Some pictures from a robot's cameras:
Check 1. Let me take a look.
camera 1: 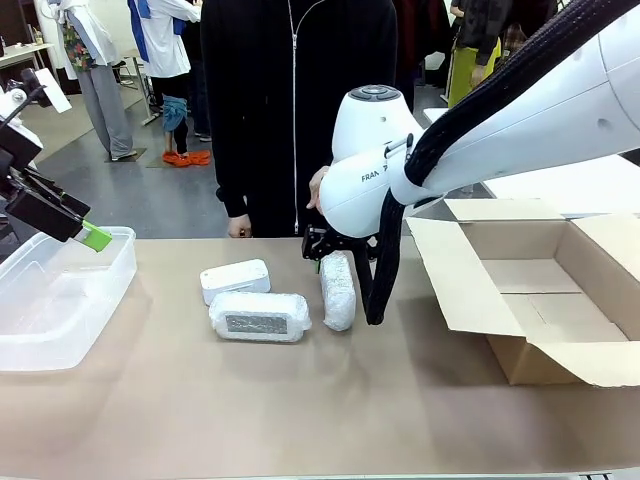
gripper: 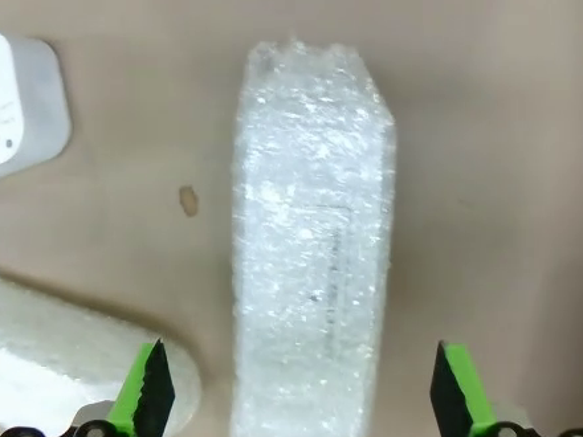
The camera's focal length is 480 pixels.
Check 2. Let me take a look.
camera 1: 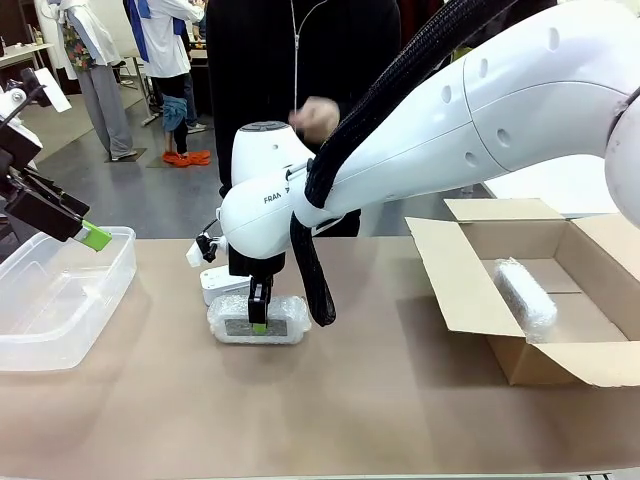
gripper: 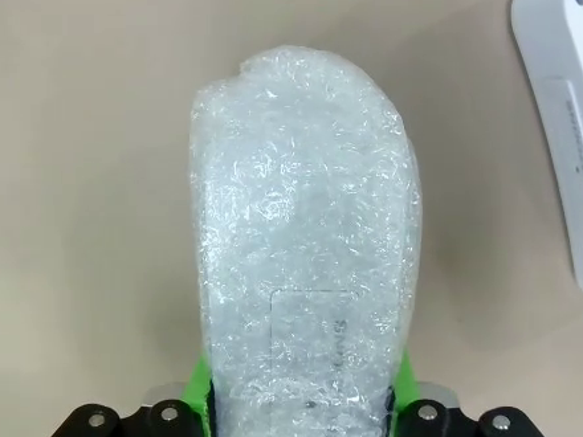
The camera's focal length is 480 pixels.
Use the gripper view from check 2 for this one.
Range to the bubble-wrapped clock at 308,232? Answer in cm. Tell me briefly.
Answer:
10.4 centimeters.
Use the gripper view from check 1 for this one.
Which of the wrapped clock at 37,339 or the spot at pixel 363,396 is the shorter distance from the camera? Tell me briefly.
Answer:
The spot at pixel 363,396 is in front.
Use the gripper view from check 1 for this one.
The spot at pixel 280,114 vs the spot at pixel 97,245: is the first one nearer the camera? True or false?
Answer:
true
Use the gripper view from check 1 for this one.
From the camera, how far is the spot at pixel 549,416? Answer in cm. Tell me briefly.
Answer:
24.0 centimeters or so.
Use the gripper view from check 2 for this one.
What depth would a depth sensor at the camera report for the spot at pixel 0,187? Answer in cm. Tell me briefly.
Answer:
Looks like 18.8 centimeters.
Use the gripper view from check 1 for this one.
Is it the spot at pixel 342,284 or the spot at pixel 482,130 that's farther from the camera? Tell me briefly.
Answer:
The spot at pixel 482,130 is the farther one.
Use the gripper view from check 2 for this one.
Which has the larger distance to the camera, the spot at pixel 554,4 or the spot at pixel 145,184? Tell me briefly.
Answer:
Looks like the spot at pixel 145,184.
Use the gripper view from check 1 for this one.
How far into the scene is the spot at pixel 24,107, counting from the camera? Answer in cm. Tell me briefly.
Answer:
I'd say 20.0 centimeters.
